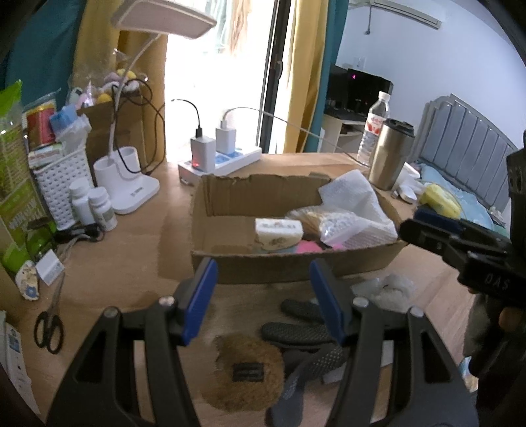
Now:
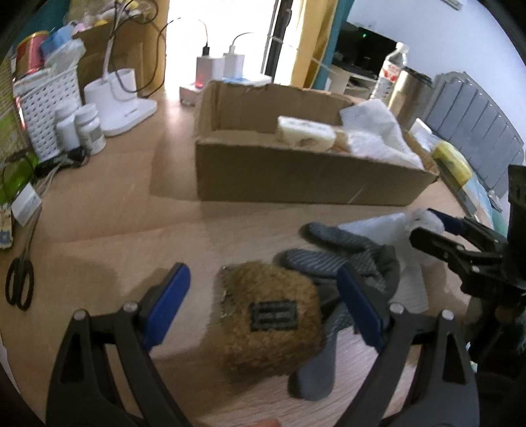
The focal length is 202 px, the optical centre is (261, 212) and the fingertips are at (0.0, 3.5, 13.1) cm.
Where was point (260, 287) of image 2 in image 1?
[239, 353]
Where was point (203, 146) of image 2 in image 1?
[195, 256]
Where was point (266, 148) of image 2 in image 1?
[242, 257]
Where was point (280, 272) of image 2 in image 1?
[255, 342]
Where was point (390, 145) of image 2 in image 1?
[365, 215]
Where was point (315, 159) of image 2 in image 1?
[282, 259]
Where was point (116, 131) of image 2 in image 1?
[126, 211]
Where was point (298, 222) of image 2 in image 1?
[277, 299]
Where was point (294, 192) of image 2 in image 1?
[272, 277]
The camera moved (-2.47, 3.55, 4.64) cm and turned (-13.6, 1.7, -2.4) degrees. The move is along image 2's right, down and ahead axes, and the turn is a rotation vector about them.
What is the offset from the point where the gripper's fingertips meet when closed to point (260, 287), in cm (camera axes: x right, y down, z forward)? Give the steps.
Match in image 1: (239, 353)
Lens distortion: too large to triangulate
Depth by eye ≈ 10.5 cm
Right of the camera ≈ -0.1 cm
Down from the camera ≈ 4.1 cm
Offset = (right, down, depth) − fingertips = (-0.1, 4.1, 10.5) − (0.0, 3.5, 13.1) = (-0.1, 0.6, -2.6) cm
If I closed now, would that point be between the fingertips? maybe
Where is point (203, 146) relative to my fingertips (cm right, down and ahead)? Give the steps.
Match in image 1: (195, 256)
Lens distortion: too large to triangulate
Depth by eye ≈ 11.4 cm
Right of the camera ≈ -3.5 cm
Down from the camera ≈ -4.0 cm
Offset = (right, down, depth) − fingertips = (-3.5, -4.0, 11.4) − (0.0, 3.5, 13.1) = (-3.5, -7.5, -1.7) cm
If I closed now, would that point be between the fingertips? no
